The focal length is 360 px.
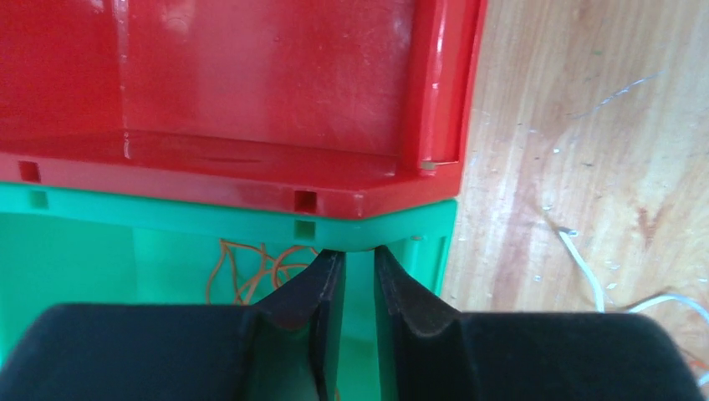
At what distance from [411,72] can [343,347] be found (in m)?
0.152

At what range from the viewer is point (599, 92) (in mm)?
168

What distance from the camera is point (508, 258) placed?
193 mm

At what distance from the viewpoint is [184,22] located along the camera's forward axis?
16.9 cm

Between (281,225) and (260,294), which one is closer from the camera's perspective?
(281,225)

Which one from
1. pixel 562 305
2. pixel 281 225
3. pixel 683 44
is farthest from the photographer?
pixel 562 305

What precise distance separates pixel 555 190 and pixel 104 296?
236mm

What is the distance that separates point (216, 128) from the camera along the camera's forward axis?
0.591 feet

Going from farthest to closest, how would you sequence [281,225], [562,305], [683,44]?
[562,305], [683,44], [281,225]

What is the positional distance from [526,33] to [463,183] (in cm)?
7.4

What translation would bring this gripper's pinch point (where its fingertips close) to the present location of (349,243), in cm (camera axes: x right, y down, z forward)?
(-0.3, -0.6, -3.5)

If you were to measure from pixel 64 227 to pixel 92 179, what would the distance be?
63mm

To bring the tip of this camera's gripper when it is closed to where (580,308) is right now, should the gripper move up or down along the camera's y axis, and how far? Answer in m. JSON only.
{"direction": "down", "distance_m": 0.040}

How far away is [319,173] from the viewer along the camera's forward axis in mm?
127

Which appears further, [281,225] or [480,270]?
[480,270]

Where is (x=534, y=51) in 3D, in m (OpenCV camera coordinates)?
(0.080, -0.071, 0.165)

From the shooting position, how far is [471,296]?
20.1 centimetres

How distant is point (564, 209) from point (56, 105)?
0.773 feet

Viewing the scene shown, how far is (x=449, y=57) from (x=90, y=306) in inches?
5.06

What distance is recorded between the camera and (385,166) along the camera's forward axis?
0.150 meters

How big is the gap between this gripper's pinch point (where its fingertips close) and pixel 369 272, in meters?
0.050

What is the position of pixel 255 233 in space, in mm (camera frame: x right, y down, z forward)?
(-33, 9, 114)

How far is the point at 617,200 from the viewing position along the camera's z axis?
18.1cm

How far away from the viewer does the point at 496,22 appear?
0.536ft

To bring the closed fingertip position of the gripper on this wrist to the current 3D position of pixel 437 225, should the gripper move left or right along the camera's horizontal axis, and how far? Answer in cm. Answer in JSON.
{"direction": "right", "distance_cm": 3.2}

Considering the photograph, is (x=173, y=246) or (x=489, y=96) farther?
(x=173, y=246)

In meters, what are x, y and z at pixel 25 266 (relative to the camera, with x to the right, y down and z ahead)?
(-0.130, 0.024, 0.139)
